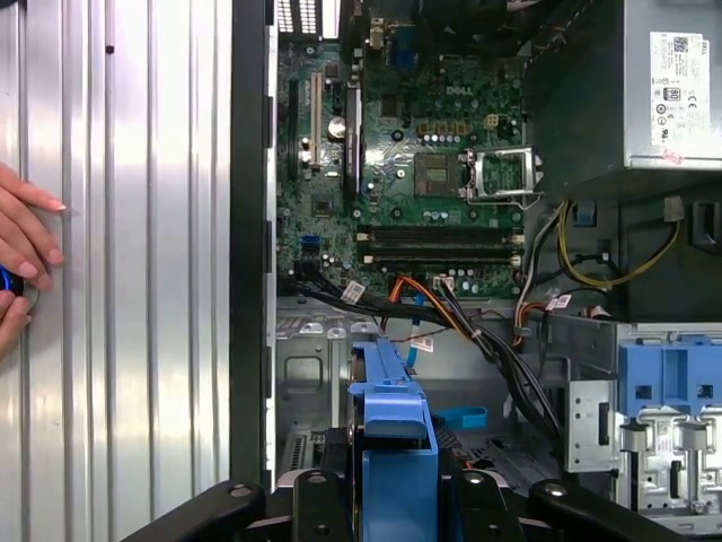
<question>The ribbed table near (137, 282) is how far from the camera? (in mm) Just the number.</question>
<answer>435</answer>
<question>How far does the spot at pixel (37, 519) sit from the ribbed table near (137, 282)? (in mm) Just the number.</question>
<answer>245</answer>
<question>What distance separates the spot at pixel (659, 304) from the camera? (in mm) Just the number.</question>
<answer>394</answer>
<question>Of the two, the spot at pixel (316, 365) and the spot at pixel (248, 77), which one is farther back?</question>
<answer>spot at pixel (316, 365)</answer>
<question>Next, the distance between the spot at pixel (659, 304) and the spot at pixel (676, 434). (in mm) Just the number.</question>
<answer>136</answer>
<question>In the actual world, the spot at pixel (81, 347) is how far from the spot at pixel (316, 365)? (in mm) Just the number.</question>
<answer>228</answer>
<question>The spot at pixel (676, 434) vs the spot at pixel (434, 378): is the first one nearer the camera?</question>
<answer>Yes</answer>
